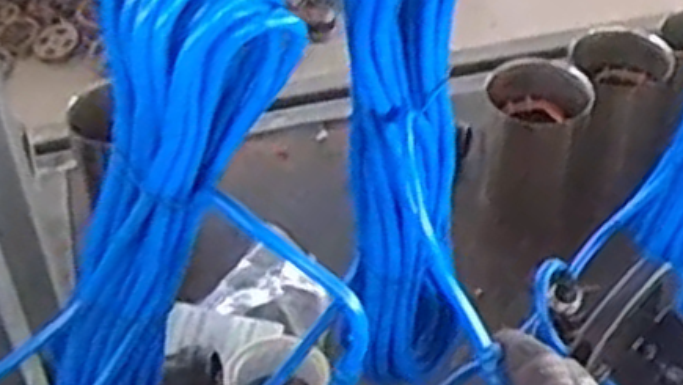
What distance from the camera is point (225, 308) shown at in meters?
1.12

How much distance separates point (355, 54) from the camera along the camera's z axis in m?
0.50

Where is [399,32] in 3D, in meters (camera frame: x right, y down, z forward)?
(0.028, -0.077, 0.503)

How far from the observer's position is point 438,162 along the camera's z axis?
573 mm

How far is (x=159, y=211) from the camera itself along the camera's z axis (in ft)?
1.71

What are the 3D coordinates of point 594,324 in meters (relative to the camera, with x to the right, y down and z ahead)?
(0.153, 0.079, 0.630)

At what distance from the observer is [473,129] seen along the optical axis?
1292 mm

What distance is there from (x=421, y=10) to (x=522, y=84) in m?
0.76

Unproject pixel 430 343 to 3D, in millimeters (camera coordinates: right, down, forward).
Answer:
(60, 99, 696)

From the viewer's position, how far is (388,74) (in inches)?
20.30

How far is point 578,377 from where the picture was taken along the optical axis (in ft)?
1.72

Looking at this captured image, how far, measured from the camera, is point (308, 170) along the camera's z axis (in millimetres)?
1338

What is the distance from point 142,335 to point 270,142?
800 mm

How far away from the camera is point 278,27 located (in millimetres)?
445

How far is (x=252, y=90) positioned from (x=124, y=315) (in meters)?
0.17
